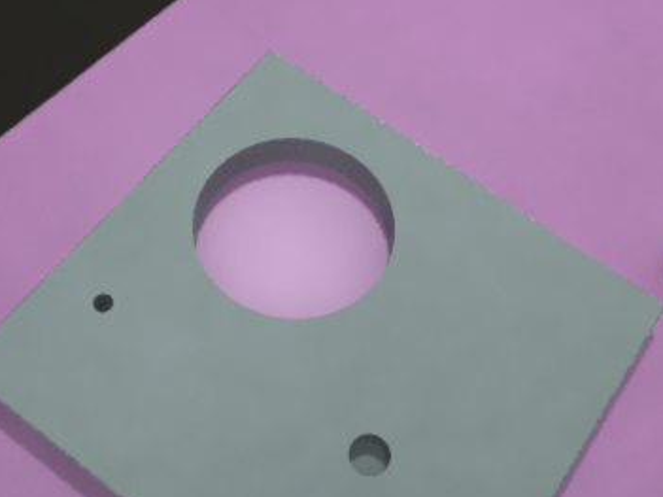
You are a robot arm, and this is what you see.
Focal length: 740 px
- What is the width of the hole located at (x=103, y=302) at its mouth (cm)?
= 0.4
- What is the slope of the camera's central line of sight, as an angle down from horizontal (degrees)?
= 64
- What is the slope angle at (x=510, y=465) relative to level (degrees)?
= 0
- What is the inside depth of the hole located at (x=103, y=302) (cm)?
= 0.6
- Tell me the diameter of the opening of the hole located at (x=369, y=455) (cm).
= 0.9
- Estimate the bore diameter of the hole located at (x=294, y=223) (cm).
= 4.6
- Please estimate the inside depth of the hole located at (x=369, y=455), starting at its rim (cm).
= 0.6
